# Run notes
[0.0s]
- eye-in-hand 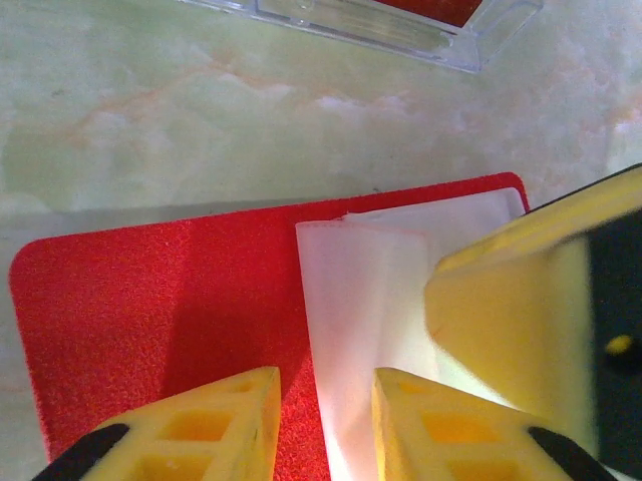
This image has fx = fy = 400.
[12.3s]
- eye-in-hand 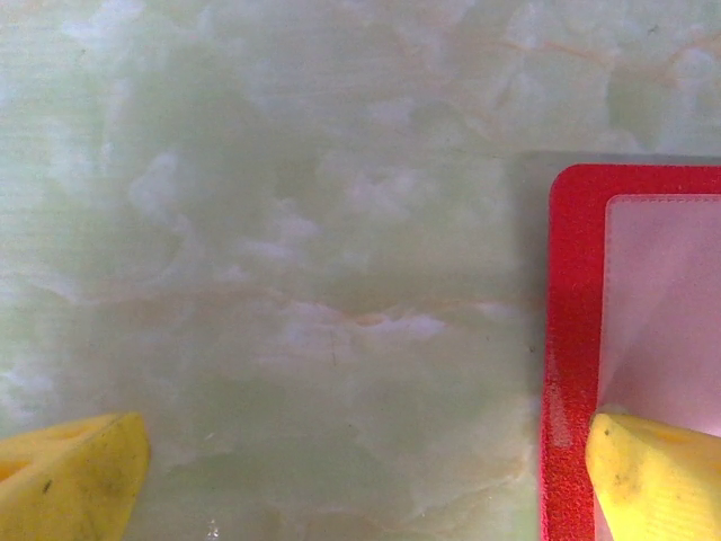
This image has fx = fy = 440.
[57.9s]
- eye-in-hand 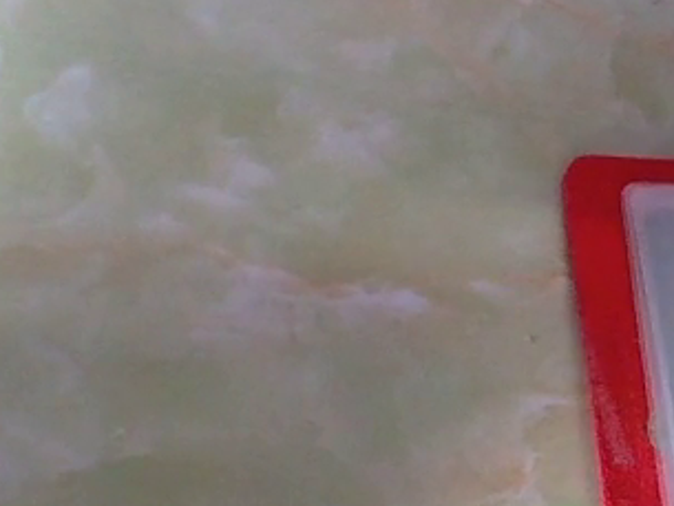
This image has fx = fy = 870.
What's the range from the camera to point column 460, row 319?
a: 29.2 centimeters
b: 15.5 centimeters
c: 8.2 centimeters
b

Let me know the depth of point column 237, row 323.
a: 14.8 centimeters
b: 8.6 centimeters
a

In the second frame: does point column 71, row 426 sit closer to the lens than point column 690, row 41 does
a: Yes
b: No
a

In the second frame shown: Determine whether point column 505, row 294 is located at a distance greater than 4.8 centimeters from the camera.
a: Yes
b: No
a

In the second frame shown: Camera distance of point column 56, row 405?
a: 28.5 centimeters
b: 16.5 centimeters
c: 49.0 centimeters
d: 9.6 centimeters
d

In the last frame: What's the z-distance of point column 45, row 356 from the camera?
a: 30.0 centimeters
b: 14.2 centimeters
b

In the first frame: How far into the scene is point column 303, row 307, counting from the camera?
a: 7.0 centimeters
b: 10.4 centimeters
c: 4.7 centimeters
b

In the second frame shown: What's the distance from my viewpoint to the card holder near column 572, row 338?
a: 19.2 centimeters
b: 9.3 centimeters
b

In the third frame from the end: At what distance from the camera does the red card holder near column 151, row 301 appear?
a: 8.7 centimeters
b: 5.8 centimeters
a

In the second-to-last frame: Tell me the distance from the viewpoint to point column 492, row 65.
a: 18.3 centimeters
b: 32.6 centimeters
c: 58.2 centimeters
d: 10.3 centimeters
d

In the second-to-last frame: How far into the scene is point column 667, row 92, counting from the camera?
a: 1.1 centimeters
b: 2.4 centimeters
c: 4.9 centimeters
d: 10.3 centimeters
d

